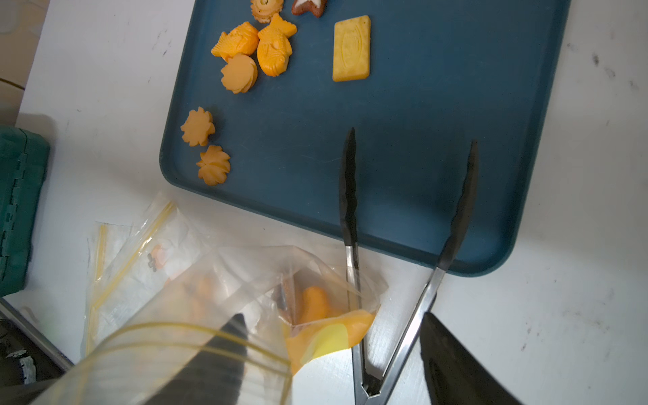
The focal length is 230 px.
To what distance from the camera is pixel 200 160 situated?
0.889ft

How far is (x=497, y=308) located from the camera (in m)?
0.183

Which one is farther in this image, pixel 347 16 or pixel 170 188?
pixel 170 188

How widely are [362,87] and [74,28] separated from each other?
0.499 meters

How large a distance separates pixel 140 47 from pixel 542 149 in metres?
0.488

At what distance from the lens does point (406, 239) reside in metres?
0.201

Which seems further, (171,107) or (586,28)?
(171,107)

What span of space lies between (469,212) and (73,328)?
20.48 inches

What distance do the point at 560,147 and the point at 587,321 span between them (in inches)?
4.86

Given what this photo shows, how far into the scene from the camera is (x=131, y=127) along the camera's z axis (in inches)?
12.35

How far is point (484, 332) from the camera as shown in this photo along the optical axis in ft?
0.605

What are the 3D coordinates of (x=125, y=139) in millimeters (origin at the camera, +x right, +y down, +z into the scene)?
(-285, -78, 316)

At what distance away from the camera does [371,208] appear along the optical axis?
211mm

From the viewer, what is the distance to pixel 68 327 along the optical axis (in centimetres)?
32.6

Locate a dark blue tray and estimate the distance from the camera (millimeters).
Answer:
(438, 105), 201 millimeters

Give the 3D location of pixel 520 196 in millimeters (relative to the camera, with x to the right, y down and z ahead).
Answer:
(151, -2, 179)

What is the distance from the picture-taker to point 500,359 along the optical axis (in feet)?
0.592

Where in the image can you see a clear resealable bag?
(217, 277)

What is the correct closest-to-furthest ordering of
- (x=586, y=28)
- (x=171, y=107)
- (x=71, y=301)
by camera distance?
(x=586, y=28)
(x=171, y=107)
(x=71, y=301)
